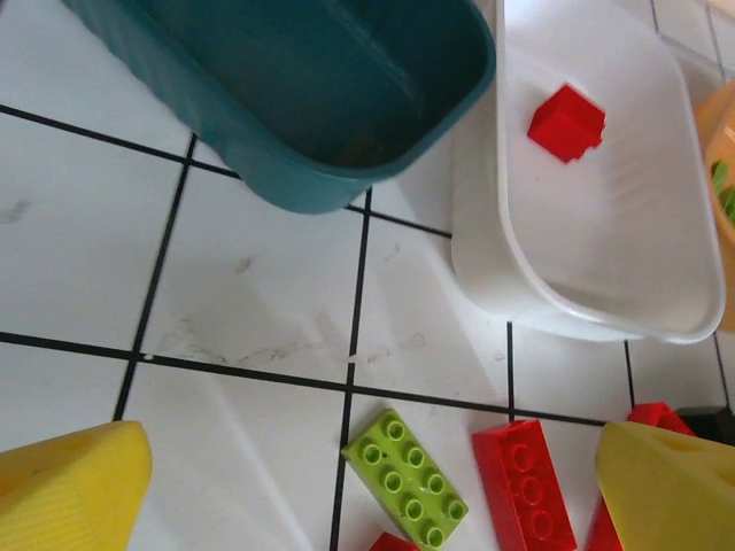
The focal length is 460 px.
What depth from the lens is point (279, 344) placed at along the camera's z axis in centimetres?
22.0

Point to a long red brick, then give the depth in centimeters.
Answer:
[523, 482], 22.4 centimeters

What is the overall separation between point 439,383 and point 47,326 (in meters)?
0.19

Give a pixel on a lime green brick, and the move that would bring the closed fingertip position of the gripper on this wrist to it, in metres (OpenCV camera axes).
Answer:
(404, 480), offset (0.017, 0.061, 0.119)

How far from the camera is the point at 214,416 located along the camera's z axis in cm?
19.9

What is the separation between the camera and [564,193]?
329mm

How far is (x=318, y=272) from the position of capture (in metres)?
0.24

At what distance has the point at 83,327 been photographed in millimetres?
190

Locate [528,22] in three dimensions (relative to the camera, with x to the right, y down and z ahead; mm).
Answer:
(120, -188, 330)

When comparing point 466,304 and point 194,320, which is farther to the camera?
point 466,304

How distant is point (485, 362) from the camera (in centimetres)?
26.3

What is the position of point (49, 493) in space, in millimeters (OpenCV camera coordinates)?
(-46, 31, 66)

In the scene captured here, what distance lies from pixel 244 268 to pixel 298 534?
0.12 metres

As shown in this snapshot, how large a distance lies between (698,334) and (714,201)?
3.99 inches

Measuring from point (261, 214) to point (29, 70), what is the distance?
126mm

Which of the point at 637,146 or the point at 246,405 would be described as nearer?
the point at 246,405

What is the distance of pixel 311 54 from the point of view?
277 millimetres

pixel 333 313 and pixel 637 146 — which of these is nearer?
pixel 333 313

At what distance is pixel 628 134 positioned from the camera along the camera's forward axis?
13.55 inches
